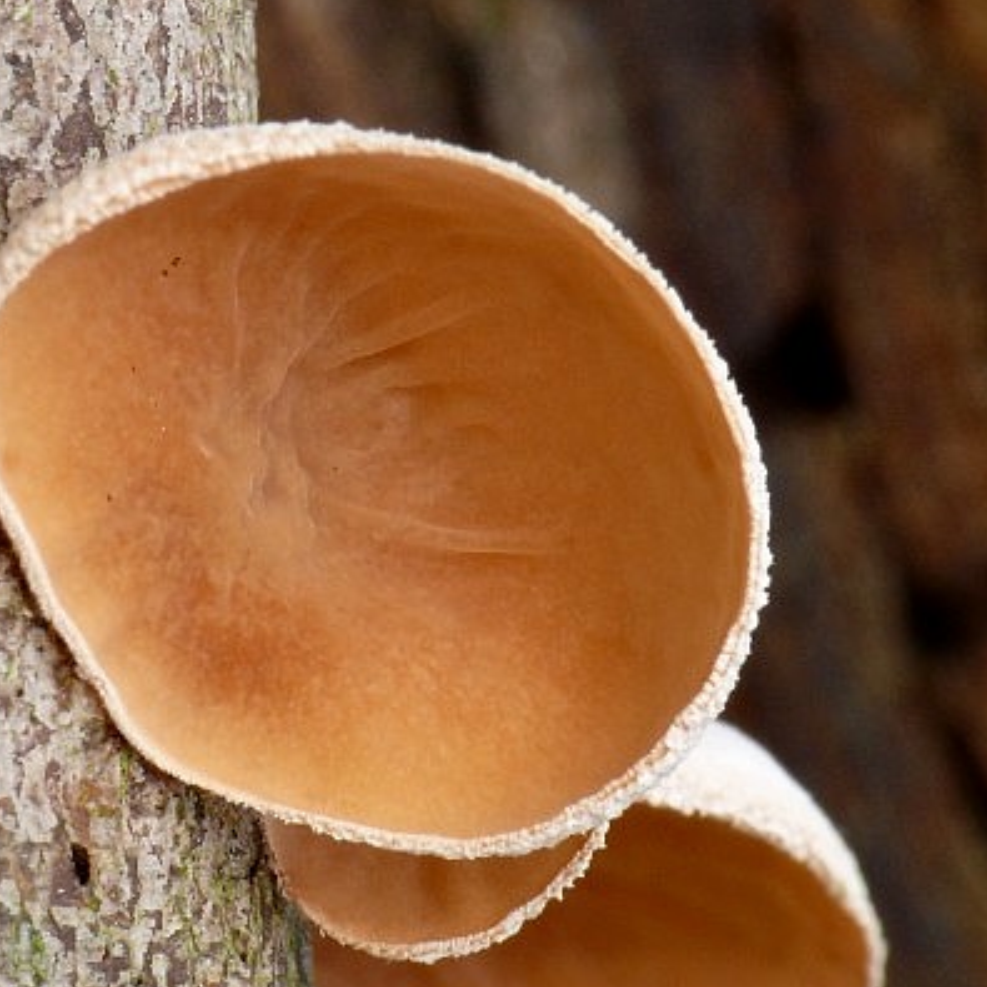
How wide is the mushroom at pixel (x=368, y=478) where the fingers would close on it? 2.4 centimetres
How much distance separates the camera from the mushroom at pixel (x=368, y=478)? 9.7 centimetres
